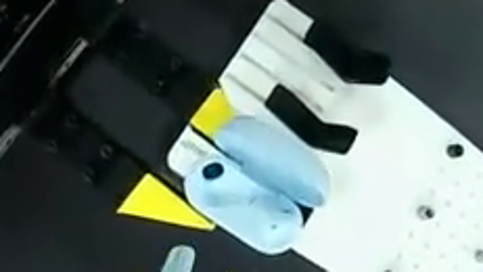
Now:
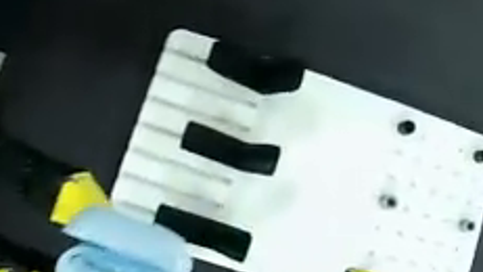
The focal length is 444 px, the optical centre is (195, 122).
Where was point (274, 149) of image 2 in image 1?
[352, 132]
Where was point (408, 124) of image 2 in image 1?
[457, 148]
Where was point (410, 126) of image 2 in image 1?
[459, 151]
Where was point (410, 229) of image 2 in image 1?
[436, 244]
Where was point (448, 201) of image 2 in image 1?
[472, 229]
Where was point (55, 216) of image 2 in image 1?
[195, 121]
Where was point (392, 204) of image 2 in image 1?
[428, 215]
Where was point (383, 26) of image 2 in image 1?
[453, 56]
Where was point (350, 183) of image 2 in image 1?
[399, 185]
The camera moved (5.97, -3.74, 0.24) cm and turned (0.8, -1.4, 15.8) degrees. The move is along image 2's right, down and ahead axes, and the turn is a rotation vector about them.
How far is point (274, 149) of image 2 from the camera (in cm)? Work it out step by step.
Match in image 1: (352, 132)
Lens distortion: too large to triangulate
Depth by eye ≈ 28.4 cm
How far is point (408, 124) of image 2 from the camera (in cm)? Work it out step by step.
Match in image 1: (457, 148)
Lens distortion: too large to triangulate
Depth by eye ≈ 31.8 cm
